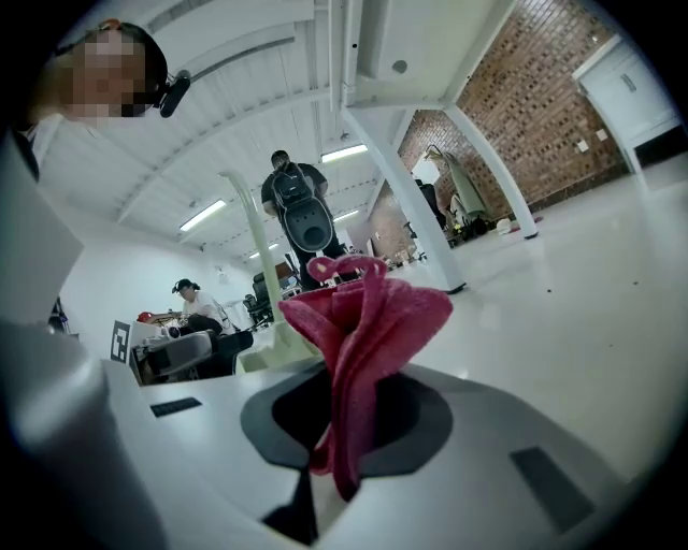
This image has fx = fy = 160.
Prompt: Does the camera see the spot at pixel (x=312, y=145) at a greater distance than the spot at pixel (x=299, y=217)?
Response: Yes.

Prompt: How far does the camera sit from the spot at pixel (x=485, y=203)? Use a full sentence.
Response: The camera is separated from the spot at pixel (x=485, y=203) by 1.61 m.

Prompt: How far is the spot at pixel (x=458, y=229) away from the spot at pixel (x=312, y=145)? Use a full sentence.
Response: Between the spot at pixel (x=458, y=229) and the spot at pixel (x=312, y=145), the distance is 3.05 m.

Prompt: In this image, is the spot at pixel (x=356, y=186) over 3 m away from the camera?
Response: Yes.

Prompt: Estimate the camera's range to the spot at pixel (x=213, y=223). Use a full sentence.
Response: In this image, the depth of the spot at pixel (x=213, y=223) is roughly 3.38 m.

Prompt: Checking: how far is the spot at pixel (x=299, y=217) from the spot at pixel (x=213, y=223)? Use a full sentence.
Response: The spot at pixel (x=213, y=223) lies at a distance from the spot at pixel (x=299, y=217) of about 3.87 m.

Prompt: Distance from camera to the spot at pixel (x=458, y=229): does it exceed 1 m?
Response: Yes.

